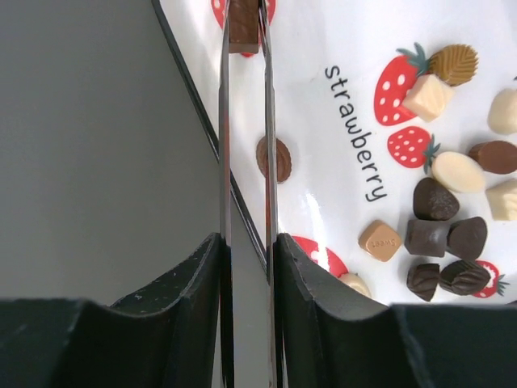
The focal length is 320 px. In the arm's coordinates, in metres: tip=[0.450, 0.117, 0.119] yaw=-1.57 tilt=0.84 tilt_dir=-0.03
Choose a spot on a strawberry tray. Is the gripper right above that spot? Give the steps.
Strawberry tray: pixel (310, 138)
Going straight down, the gripper lands at: (247, 220)
Error right in the image ≈ 0.047 m
Error up in the image ≈ 0.062 m
Image right, in the arm's axes = (cos(yaw), sin(yaw)) = (cos(-1.57), sin(-1.57)) = (0.001, -1.000)
Image up, in the arm's axes = (-sin(yaw), cos(yaw)) = (1.000, 0.001)
Move = error right * image right + error up * image up = 0.047 * (0.001, -1.000) + 0.062 * (1.000, 0.001) = (0.062, -0.047) m
Goal = tip + move = (0.450, 0.117) + (0.062, -0.047) = (0.512, 0.070) m
Length of the move = sqrt(0.062^2 + (-0.047)^2) = 0.078 m
Lined up (within 0.02 m)? 0.078 >= 0.02, so no
